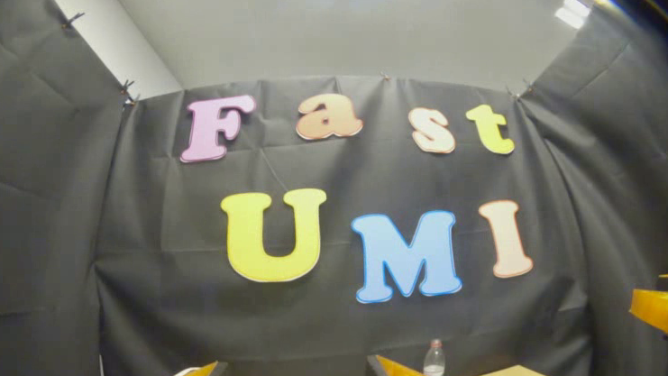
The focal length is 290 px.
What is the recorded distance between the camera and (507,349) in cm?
79.4

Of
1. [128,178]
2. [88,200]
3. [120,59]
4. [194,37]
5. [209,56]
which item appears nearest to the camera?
[88,200]

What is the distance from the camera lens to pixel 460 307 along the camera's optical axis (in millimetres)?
879

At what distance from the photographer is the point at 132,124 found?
1.112 m

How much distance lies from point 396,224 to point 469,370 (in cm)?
68.3

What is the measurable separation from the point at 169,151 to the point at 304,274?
792 mm

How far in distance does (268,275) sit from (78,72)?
4.175ft

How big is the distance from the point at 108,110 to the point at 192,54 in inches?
61.85

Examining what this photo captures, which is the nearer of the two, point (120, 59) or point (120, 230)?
point (120, 230)

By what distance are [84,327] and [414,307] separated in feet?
3.807

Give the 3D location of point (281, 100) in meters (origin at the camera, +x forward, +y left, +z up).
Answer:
(1.236, 0.219, 0.454)

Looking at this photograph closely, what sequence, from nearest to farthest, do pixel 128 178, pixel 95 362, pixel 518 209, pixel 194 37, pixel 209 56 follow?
pixel 95 362 < pixel 128 178 < pixel 518 209 < pixel 194 37 < pixel 209 56

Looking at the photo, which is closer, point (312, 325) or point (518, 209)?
point (312, 325)

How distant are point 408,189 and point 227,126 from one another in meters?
0.783

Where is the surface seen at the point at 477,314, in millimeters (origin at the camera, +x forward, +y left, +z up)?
(866, -544, -482)

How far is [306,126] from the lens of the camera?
1.162 metres

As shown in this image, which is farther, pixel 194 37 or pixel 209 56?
pixel 209 56

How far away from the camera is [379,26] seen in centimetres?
209.7

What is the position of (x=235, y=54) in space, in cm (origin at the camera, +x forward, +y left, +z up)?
(231.6, 83.0, 145.1)

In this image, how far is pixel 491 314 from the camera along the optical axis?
2.835ft

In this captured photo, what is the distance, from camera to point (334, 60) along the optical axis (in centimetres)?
246.9

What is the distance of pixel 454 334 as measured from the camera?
2.726ft

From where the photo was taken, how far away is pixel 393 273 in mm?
924
